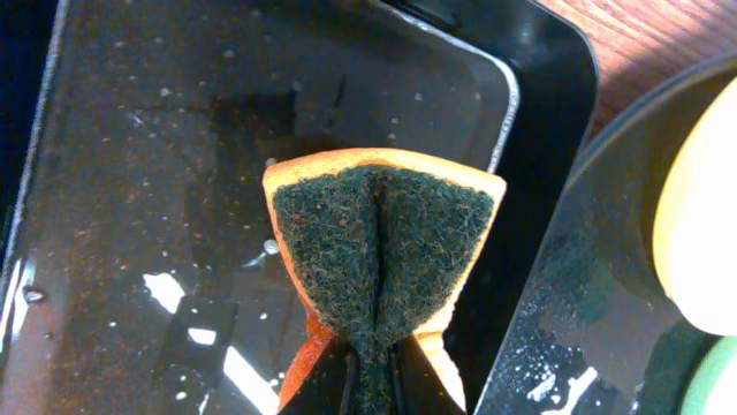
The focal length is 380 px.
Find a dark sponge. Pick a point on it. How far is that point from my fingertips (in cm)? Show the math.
Where the fingertips would meet: at (367, 340), depth ~ 9.5 cm
Dark sponge: at (382, 225), depth ~ 8.8 cm
Forward = object depth - fingertip depth = 8.8 - 9.5 = -0.7 cm
Right of the fingertips ~ 0.4 cm
Down from the fingertips ~ -3.0 cm
Total distance = sqrt(forward**2 + right**2 + down**2) = sqrt((-0.7)**2 + 0.4**2 + (-3.0)**2) = 3.1 cm
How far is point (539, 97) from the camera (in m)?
0.158
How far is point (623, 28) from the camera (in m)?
0.184
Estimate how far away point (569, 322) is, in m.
0.213
